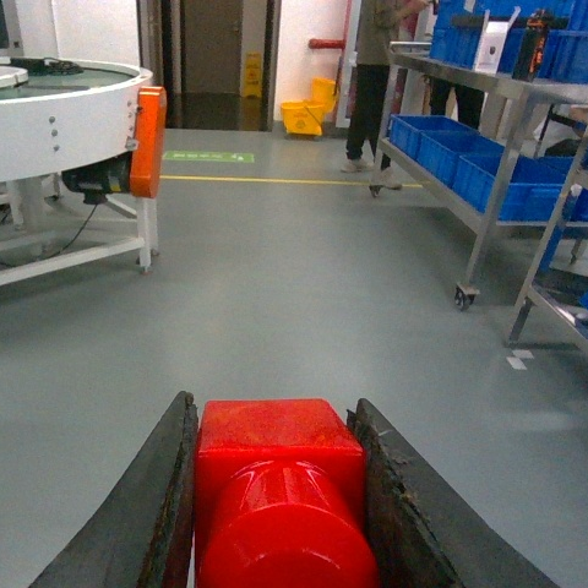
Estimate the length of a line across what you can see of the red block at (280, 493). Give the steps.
Real size ≈ 2.9 cm
Edges: (196, 493), (363, 493)
Size in pixels = 363 - 196 = 167 px
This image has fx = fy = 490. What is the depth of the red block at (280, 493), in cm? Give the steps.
Distance = focal length * real size / size in pixels = 490 * 2.9 / 167 = 8.5 cm
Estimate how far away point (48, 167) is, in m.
1.64
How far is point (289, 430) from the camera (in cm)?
9.3
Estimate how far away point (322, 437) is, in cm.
9.1
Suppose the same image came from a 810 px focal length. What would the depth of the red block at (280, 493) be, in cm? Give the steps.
Distance = focal length * real size / size in pixels = 810 * 2.9 / 167 = 14.1 cm
